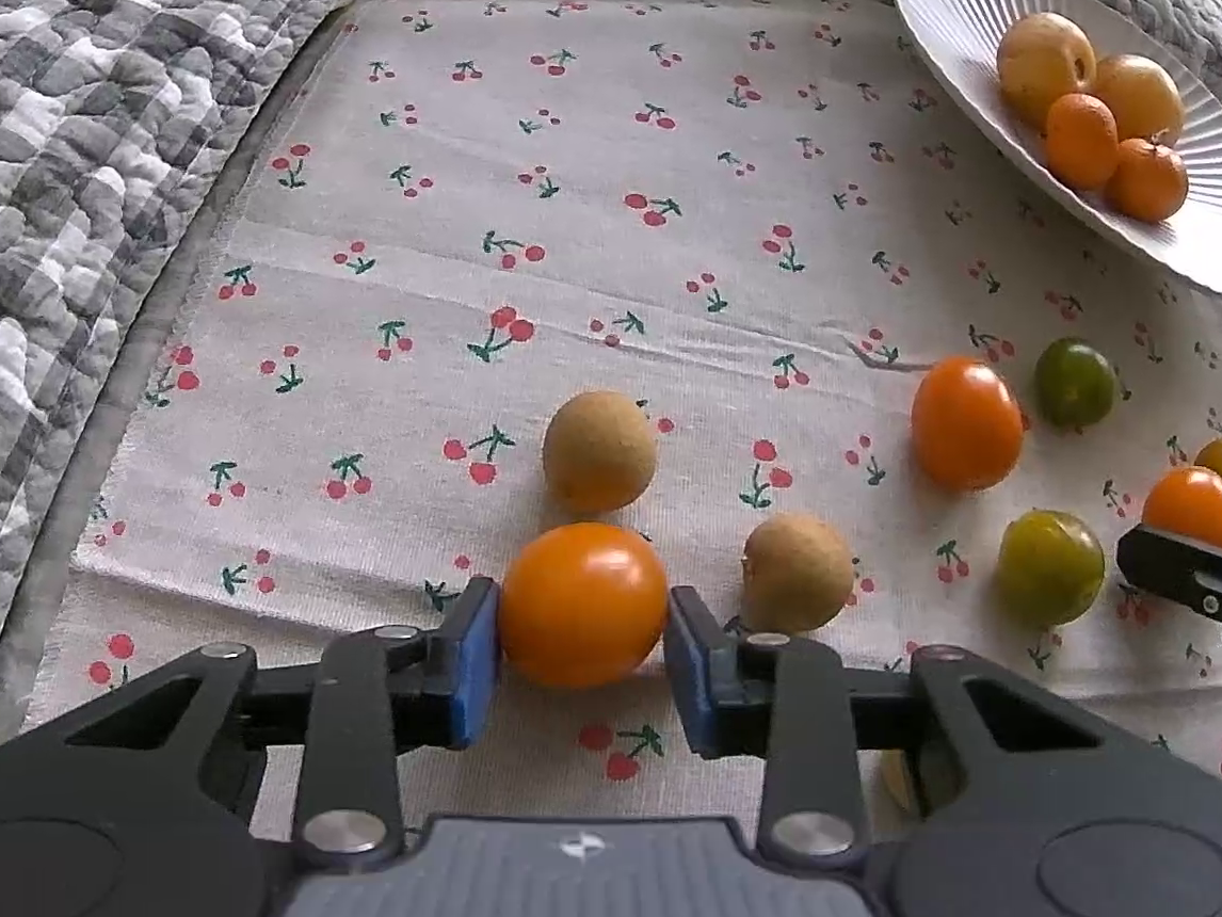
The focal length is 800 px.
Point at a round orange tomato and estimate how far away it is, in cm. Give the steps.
Position in the image: (583, 595)
Edges: (582, 523), (582, 688)
Apparent size = 688 - 523 = 165 px
Actual size ~ 3.1 cm
Depth = focal length * actual size / apparent size = 800 * 3.1 / 165 = 15.0 cm
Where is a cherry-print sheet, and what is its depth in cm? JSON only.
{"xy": [702, 191], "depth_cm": 24.3}
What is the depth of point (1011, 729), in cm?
7.8
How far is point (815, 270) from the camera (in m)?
0.232
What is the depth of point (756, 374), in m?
0.210
